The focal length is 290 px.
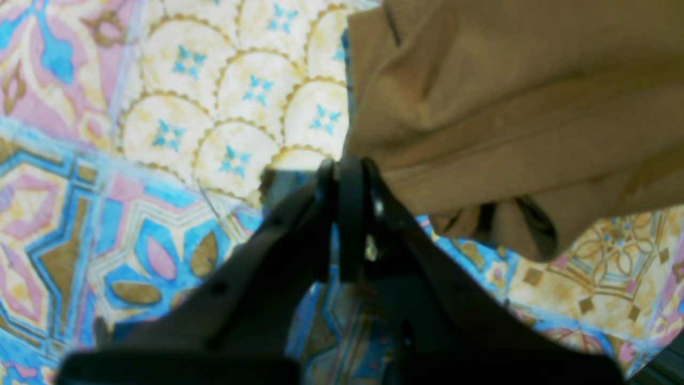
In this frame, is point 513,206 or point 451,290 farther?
point 513,206

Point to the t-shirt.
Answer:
(513, 107)

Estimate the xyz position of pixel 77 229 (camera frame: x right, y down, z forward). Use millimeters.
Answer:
(-105, 13, 111)

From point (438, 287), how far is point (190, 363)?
0.156ft

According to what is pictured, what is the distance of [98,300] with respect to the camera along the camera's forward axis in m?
0.115

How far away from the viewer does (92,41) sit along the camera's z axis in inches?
4.10

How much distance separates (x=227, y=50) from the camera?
11.0 cm

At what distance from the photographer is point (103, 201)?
0.111 metres

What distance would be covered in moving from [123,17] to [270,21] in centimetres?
5.3

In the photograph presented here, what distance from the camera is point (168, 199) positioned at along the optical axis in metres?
0.114

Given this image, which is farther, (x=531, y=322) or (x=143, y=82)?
(x=531, y=322)

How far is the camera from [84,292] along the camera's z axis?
11.5 centimetres

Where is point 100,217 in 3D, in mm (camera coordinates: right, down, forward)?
(-96, 9, 112)

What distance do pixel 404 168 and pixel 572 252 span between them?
3.72 inches

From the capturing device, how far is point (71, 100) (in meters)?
0.106

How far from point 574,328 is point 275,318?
0.155 metres

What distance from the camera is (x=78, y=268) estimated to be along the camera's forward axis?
11.3 centimetres

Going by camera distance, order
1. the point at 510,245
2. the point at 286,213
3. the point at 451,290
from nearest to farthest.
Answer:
the point at 451,290 → the point at 286,213 → the point at 510,245
